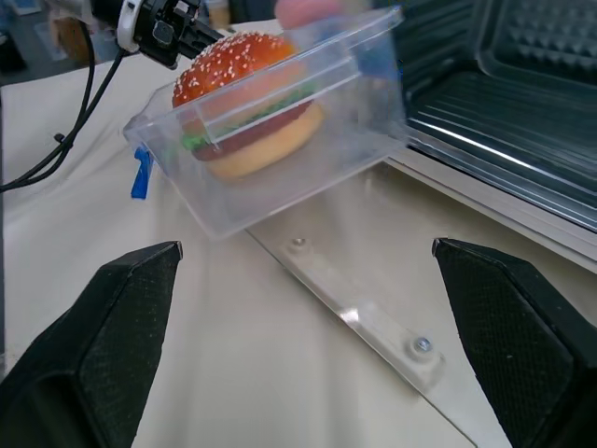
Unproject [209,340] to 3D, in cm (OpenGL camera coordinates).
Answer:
(-5.2, -7.4, -23.1)

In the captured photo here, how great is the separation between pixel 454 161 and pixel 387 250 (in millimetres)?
87

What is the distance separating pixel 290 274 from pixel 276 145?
0.305 ft

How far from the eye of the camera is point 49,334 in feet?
0.198

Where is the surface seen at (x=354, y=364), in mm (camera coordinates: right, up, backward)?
(35, -80, -207)

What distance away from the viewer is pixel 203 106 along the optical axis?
0.190 meters

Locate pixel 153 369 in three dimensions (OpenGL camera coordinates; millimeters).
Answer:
(-31, -32, -81)

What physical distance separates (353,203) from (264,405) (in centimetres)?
16.8

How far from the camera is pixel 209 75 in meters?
0.213

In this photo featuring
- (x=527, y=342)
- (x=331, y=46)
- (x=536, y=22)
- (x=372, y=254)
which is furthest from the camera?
(x=536, y=22)

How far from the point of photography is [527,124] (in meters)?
0.307

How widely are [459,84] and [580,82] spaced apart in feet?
0.353

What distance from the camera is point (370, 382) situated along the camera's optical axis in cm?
19.9

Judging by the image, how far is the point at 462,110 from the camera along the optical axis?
0.335 m

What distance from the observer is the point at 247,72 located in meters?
0.208

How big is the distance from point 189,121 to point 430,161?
0.179 m

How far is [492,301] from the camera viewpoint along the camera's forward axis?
0.075 metres

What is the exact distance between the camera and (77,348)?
2.26 inches

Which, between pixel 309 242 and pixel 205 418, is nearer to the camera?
pixel 205 418

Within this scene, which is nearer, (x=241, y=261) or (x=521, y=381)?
(x=521, y=381)

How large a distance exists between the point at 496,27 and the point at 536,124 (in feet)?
0.439

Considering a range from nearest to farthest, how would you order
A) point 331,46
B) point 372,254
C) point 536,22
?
point 331,46, point 372,254, point 536,22

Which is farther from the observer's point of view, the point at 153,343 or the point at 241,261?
the point at 241,261
